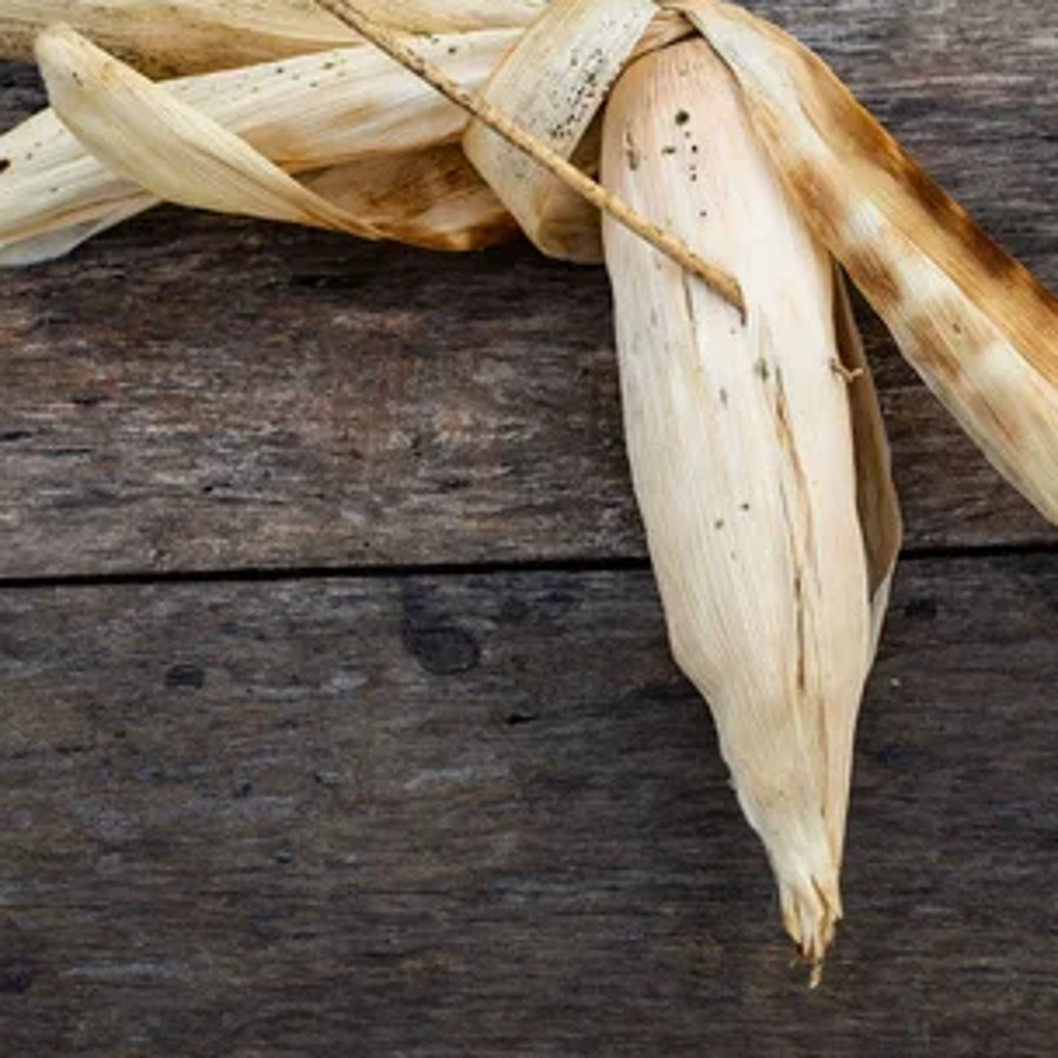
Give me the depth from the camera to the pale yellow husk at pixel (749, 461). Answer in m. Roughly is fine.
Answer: ~0.63 m
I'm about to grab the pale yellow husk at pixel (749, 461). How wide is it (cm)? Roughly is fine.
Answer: ~6 cm
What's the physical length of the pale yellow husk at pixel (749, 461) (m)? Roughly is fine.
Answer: ~0.21 m
